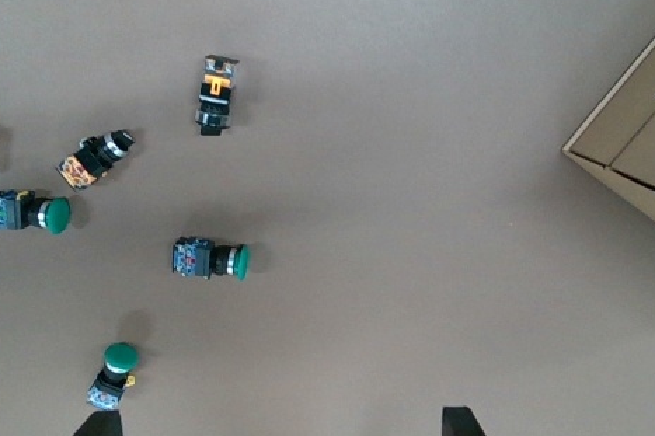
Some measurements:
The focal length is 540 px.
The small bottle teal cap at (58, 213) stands 33 millimetres high.
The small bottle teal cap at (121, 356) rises 32 millimetres from the table.
